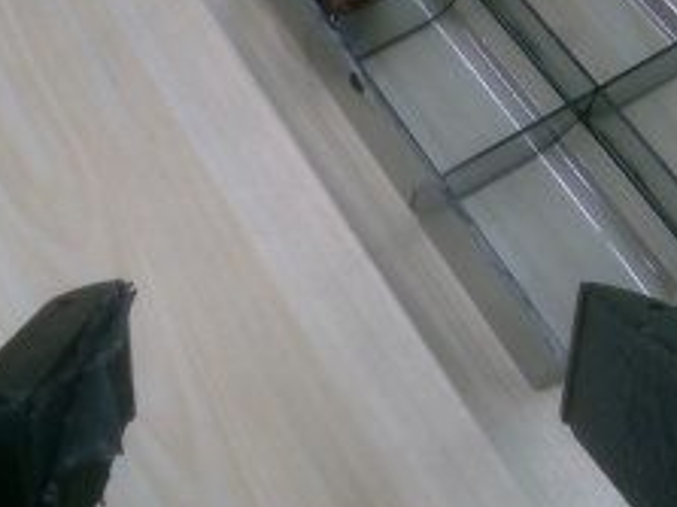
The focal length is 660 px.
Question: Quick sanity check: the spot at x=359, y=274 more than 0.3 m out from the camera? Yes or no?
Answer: No

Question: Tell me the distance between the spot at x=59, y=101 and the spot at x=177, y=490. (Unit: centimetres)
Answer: 13.5 cm

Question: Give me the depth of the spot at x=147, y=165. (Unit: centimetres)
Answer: 21.1 cm

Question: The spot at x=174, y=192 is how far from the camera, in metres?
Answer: 0.208 m

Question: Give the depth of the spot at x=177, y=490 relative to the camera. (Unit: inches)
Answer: 7.0 in

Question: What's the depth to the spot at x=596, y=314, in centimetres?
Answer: 9.4 cm

